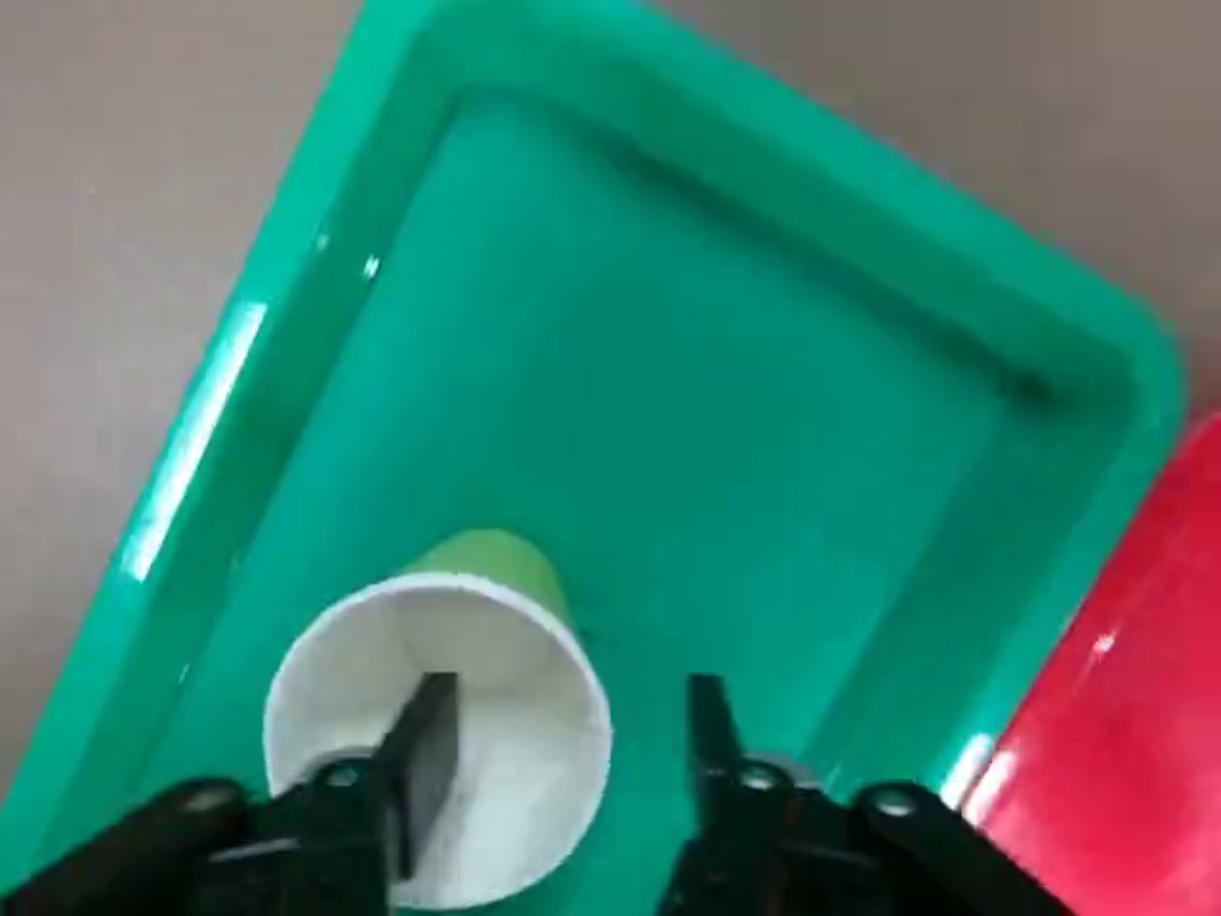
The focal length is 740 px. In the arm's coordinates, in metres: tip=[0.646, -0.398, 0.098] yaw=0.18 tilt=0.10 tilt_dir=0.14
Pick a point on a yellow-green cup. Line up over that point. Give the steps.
Yellow-green cup: at (508, 659)
Where the gripper would land: (573, 697)
Gap right in the picture ≈ -0.017 m
Gap up in the picture ≈ -0.011 m (measured in the arm's xy plane; from this camera angle, the point appears above the landing spot)
Picture right, in the arm's axes = (cos(yaw), sin(yaw)) = (cos(0.18), sin(0.18)) = (0.984, 0.179)
Picture up, in the arm's axes = (-sin(yaw), cos(yaw)) = (-0.179, 0.984)
Move = gap right × picture right + gap up × picture up = -0.017 × (0.984, 0.179) + (-0.011) × (-0.179, 0.984) = (-0.015, -0.014) m
New position = tip + move = (0.646, -0.398) + (-0.015, -0.014) = (0.631, -0.412) m
Distance to move = √((-0.015)² + (-0.014)²) = 0.021 m
Lined up to begin with (within 0.02 m)? 0.021 ≥ 0.02, so no
